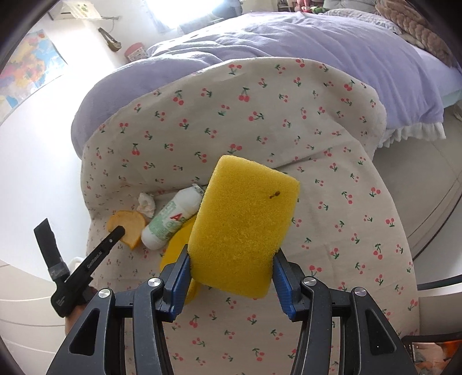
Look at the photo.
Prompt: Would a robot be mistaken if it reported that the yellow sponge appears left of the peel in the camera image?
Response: yes

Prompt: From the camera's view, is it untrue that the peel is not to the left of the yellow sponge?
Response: yes

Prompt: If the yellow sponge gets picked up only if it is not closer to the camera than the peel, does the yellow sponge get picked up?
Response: no

